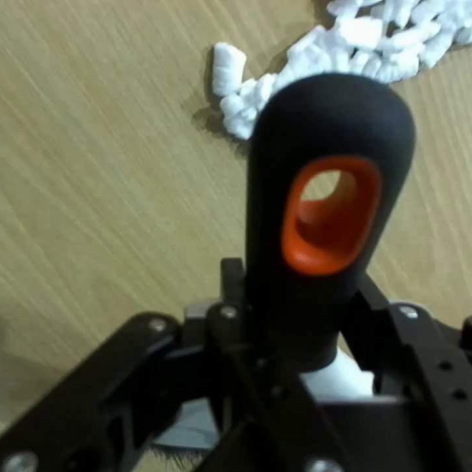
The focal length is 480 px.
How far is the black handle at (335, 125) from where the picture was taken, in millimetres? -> The camera is separated from the black handle at (335, 125) by 97 millimetres.
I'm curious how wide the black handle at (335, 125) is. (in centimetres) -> The real-world width of the black handle at (335, 125) is close to 3.6 centimetres.
